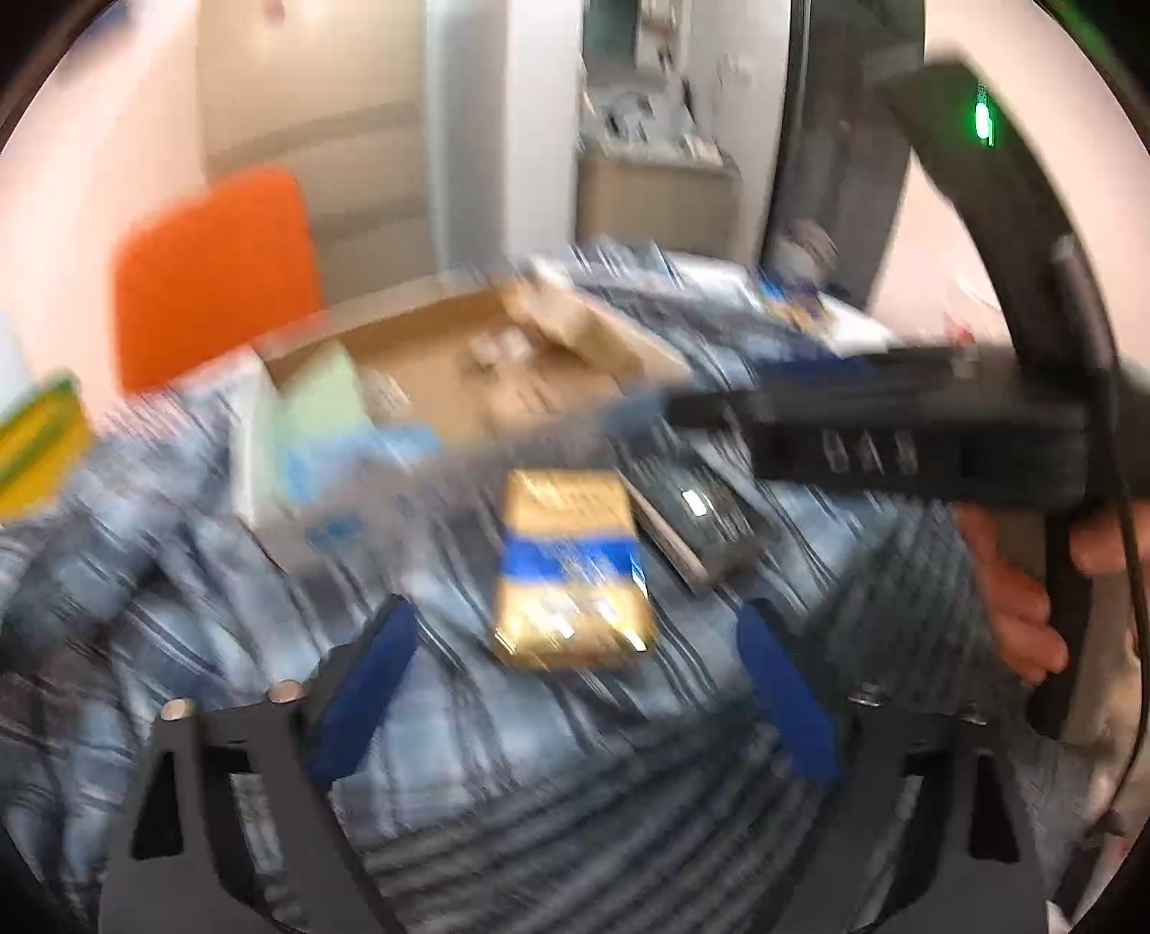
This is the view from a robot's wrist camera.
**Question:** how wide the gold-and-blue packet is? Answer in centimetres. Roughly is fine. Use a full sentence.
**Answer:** The width of the gold-and-blue packet is 6 cm.

